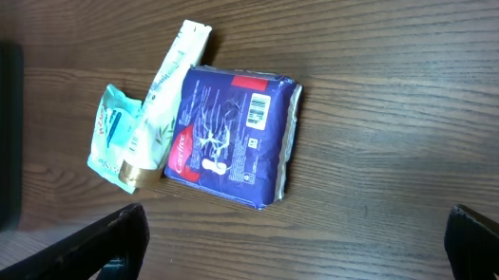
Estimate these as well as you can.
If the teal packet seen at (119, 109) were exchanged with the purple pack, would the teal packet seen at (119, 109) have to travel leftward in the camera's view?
no
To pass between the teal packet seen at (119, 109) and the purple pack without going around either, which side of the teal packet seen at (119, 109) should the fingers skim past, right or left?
right
